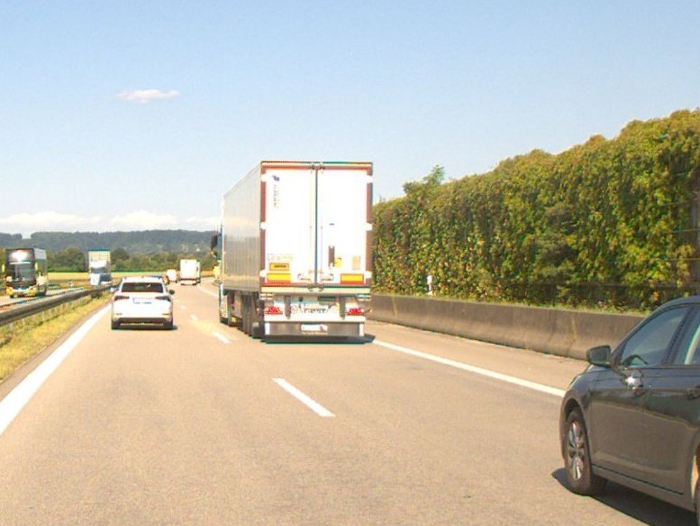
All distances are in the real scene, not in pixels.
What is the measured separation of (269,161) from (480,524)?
2380 cm

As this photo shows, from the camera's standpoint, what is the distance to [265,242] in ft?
107

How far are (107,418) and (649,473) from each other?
7534 millimetres

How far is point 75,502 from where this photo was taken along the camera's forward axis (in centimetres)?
964

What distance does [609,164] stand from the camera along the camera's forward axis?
32079 mm

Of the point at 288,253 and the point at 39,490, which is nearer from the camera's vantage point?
the point at 39,490

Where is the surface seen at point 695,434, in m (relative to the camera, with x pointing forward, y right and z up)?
(8.69, 1.97, -0.94)

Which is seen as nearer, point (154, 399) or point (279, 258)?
point (154, 399)

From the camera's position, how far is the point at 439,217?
49089 millimetres

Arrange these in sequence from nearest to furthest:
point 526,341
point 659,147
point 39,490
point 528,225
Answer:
point 39,490 → point 659,147 → point 526,341 → point 528,225

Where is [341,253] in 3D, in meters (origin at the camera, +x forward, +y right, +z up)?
(33.08, -0.21, 0.22)

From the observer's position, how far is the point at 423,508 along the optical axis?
9753 millimetres

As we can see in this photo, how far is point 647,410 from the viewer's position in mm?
9652

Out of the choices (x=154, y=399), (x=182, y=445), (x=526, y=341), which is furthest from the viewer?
(x=526, y=341)

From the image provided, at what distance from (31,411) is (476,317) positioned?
76.1ft

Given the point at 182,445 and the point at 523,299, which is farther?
the point at 523,299

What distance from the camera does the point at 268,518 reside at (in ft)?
30.6

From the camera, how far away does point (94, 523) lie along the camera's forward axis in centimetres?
881

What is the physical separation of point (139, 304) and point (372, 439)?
2550cm

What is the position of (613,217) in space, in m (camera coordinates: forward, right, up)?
(32.50, 5.67, 0.93)

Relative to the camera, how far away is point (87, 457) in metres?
12.0

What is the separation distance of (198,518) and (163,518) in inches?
8.9

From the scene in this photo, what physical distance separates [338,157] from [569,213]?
6.06 meters
